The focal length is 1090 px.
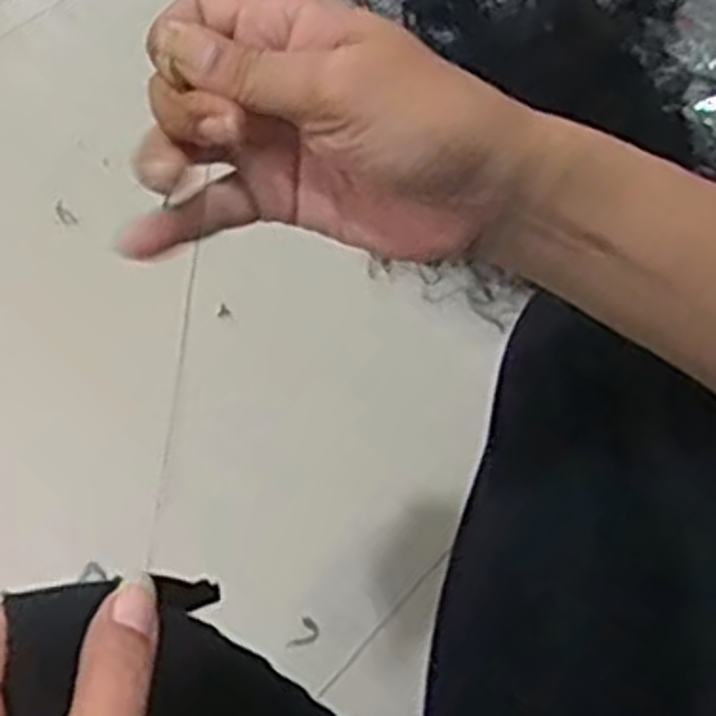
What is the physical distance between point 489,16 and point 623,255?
1.828 feet

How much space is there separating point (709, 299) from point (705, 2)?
644 millimetres

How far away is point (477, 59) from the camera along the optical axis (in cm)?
90.3

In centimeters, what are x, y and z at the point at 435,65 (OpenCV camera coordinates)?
(2.7, -10.2, 37.5)

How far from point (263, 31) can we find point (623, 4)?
645 mm

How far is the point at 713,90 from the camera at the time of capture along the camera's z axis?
0.934 metres

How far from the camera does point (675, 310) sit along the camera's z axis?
422 mm

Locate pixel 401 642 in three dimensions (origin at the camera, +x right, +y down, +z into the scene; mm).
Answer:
(22, 162, 684)

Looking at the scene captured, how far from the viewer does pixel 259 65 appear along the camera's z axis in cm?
36.5

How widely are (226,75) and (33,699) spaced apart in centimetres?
20.9

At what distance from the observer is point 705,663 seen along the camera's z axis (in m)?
0.522

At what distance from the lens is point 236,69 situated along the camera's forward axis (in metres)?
0.367

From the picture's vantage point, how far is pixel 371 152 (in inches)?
14.15

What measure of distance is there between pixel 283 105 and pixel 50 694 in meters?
0.201

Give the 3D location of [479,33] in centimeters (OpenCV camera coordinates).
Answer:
(10.2, -27.1, 90.1)

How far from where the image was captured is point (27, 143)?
88.7cm

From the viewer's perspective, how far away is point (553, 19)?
91.2 centimetres
